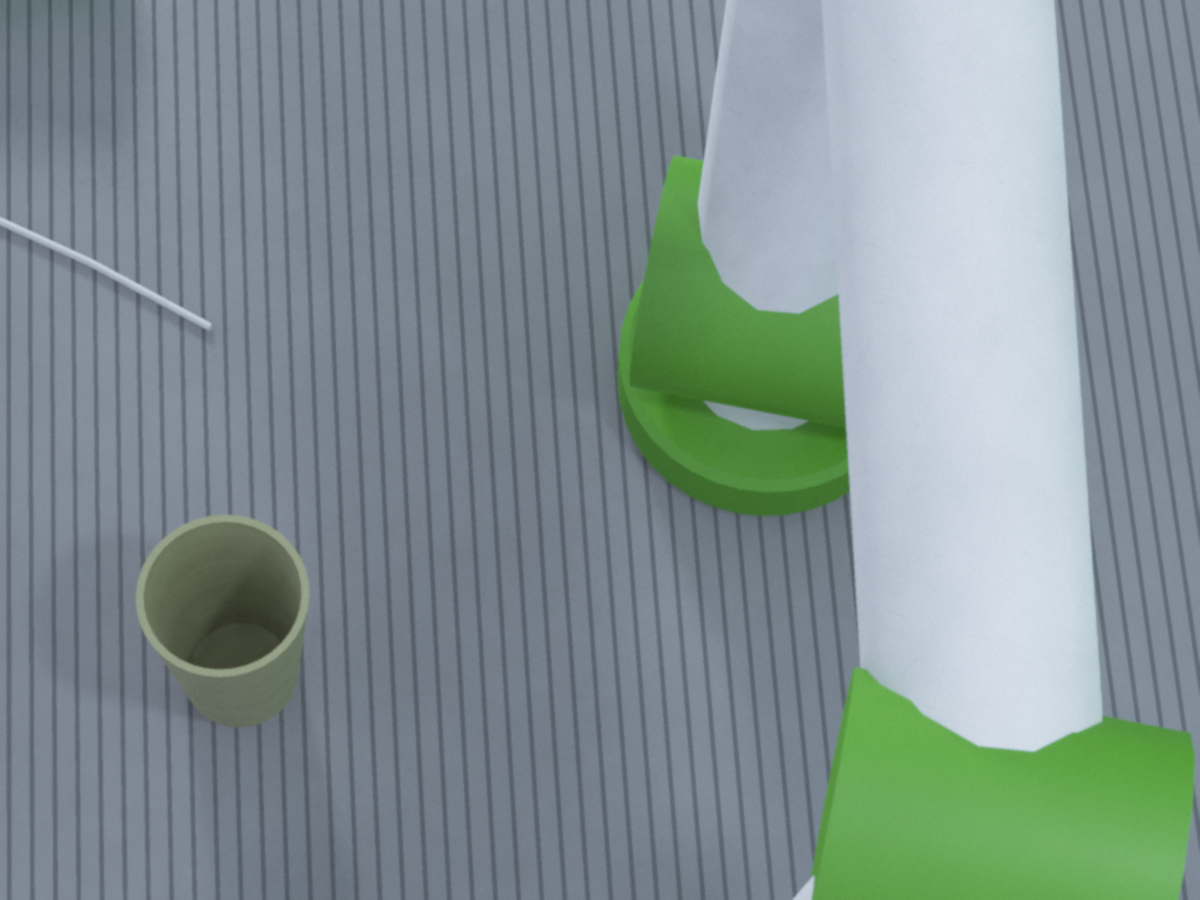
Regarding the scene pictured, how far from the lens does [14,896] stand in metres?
1.382

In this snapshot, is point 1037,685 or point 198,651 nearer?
point 1037,685

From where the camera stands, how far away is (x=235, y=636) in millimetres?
1424

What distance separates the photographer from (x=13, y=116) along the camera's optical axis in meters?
1.523

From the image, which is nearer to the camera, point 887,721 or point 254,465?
point 887,721

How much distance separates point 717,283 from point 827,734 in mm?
202

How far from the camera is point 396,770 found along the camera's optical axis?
4.615 feet

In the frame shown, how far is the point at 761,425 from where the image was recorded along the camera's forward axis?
4.684ft

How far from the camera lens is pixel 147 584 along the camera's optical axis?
134.1cm

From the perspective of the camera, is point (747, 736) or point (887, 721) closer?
point (887, 721)

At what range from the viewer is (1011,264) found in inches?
40.68

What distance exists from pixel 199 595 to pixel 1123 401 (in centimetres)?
40.9

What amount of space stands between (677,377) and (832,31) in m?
0.326

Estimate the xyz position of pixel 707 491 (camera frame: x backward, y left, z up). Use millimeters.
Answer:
(-1439, -45, -18)

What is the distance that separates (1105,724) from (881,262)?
0.513ft

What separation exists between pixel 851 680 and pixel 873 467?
0.222ft

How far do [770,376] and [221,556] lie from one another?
9.18 inches

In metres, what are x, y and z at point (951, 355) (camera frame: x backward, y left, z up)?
(-1.027, -0.106, 0.029)

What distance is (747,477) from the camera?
1.423 m

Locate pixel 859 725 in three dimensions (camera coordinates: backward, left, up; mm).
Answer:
(-1012, -77, -82)

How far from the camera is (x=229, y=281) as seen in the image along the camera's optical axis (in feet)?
4.897
